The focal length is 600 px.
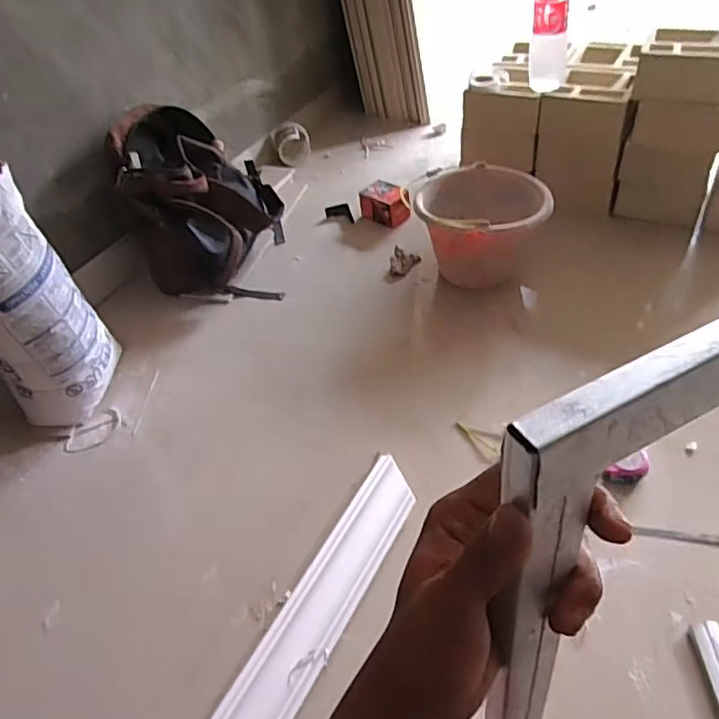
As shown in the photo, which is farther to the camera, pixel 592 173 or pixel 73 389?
pixel 592 173

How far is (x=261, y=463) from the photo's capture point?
3.790ft

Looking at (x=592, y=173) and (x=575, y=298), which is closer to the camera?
(x=592, y=173)

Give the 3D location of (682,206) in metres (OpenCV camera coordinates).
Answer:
(0.850, -0.402, 1.566)

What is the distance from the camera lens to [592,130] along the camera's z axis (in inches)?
61.35

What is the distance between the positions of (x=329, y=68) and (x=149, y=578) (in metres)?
2.02

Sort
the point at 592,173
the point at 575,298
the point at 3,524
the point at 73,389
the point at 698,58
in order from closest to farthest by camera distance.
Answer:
the point at 3,524 < the point at 73,389 < the point at 698,58 < the point at 592,173 < the point at 575,298

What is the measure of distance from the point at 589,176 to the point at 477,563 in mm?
1614

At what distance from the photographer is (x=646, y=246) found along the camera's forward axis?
166.0cm

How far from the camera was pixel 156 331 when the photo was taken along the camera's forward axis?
4.870 feet

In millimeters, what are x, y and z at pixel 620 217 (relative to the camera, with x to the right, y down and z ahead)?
(721, -394, 1648)

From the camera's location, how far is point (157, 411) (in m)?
1.28

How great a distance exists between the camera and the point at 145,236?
4.896 feet

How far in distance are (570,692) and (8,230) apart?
1134 millimetres

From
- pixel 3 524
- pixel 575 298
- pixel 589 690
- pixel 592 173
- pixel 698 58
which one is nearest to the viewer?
pixel 589 690

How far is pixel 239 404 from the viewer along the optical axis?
1.27 meters

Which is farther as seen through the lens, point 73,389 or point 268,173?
point 268,173

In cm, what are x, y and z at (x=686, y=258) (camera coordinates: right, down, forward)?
(89.3, -27.5, 162.7)

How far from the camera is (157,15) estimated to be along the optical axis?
1590 mm

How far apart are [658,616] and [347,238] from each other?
124.8 cm

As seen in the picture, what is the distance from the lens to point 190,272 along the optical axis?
1.54 meters

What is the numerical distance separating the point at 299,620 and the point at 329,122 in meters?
2.02

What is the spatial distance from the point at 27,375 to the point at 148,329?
1.175 ft
